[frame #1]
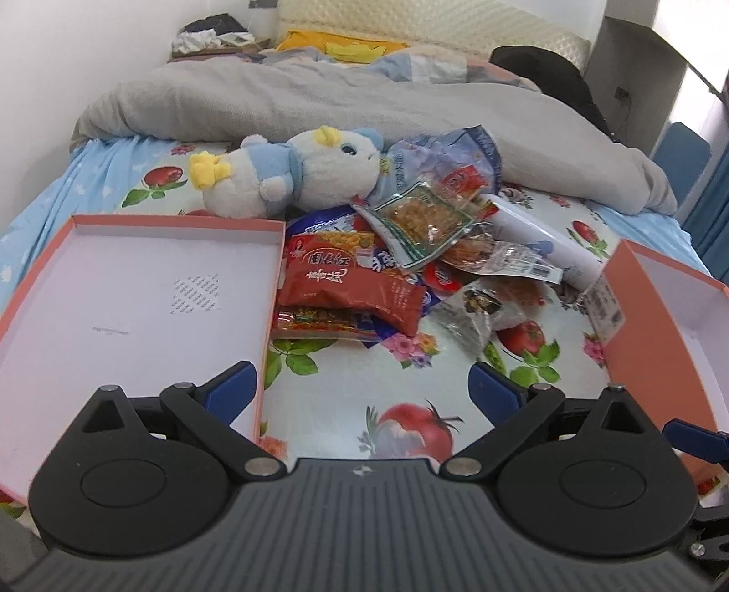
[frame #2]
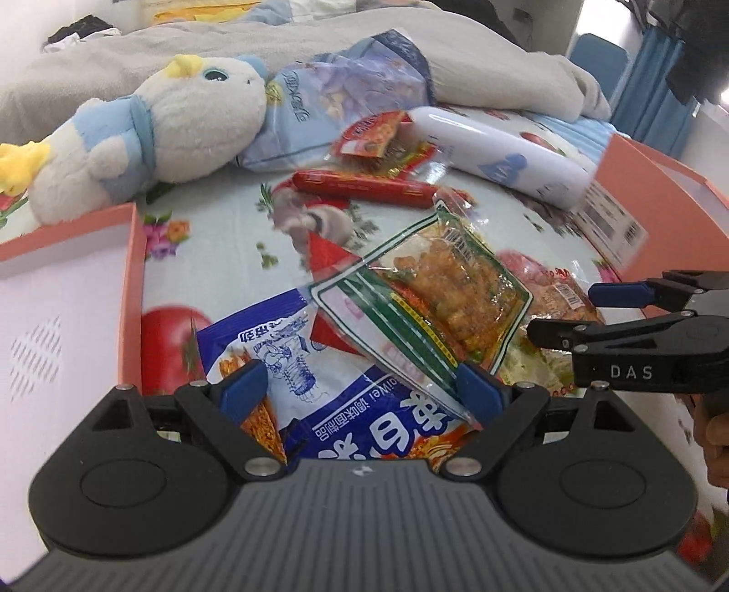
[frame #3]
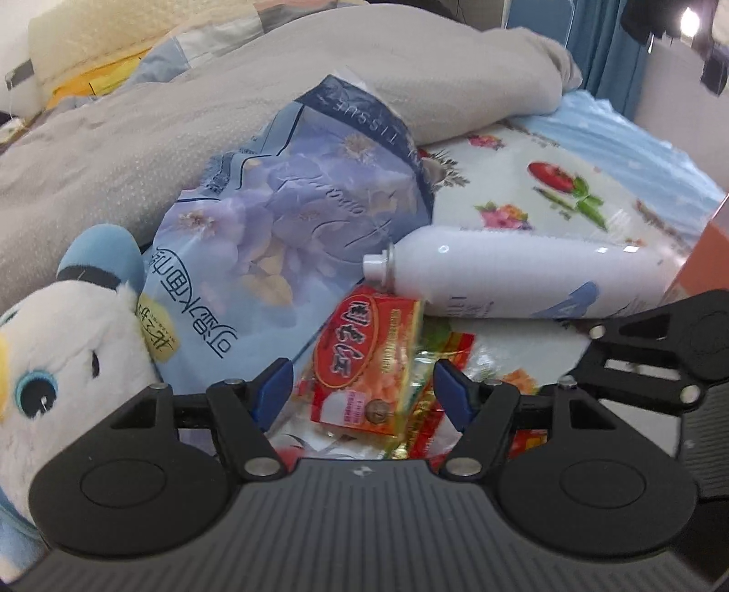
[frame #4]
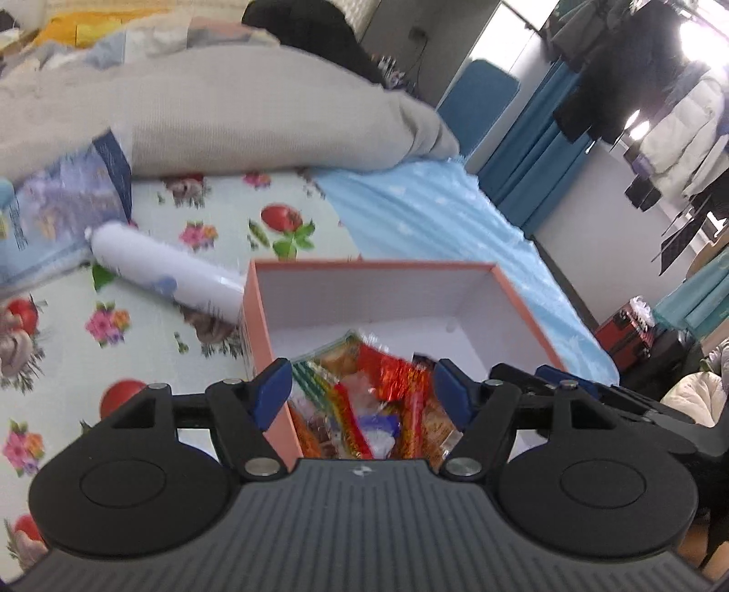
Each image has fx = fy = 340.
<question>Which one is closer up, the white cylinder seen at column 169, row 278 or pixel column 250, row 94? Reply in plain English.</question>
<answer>Pretty sure it's the white cylinder seen at column 169, row 278.</answer>
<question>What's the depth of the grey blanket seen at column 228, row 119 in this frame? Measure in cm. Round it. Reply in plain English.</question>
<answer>Roughly 51cm from the viewpoint.</answer>
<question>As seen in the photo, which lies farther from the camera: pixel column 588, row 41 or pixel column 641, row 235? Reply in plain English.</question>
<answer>That's pixel column 641, row 235.</answer>
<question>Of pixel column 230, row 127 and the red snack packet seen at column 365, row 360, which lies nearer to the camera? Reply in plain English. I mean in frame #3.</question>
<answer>That's the red snack packet seen at column 365, row 360.</answer>
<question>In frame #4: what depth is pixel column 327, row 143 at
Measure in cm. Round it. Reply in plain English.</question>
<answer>Roughly 62cm.</answer>
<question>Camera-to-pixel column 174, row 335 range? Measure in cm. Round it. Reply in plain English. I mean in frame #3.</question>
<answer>Depth: 14cm.</answer>
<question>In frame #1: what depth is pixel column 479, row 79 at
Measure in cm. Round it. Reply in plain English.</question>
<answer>84cm from the camera.</answer>
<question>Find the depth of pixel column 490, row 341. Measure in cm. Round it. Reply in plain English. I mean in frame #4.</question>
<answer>The depth is 46cm.</answer>
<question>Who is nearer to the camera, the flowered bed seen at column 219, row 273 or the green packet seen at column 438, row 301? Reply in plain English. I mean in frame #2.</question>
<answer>The nearer one is the green packet.</answer>
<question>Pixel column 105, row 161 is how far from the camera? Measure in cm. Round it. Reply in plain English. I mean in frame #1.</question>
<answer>Around 47cm.</answer>
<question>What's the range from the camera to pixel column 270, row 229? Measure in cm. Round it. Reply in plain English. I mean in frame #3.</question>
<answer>It's 18cm away.</answer>
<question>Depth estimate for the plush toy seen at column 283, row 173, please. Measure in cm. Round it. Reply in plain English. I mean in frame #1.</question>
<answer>Depth: 37cm.</answer>
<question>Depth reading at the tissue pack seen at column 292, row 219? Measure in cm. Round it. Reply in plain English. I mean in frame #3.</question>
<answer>18cm.</answer>
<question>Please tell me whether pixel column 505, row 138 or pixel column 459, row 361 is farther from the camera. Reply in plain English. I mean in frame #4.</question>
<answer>Looks like pixel column 505, row 138.</answer>
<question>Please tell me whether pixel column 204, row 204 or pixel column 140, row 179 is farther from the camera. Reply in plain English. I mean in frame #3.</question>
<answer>Pixel column 140, row 179 is deeper.</answer>
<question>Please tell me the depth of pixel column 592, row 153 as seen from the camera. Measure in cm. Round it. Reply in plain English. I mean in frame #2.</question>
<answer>I'd estimate 51cm.</answer>
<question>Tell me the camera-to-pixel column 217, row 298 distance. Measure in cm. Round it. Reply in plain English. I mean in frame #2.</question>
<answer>Estimated at 20cm.</answer>
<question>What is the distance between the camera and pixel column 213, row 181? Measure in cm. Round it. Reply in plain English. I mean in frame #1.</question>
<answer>Looks like 34cm.</answer>
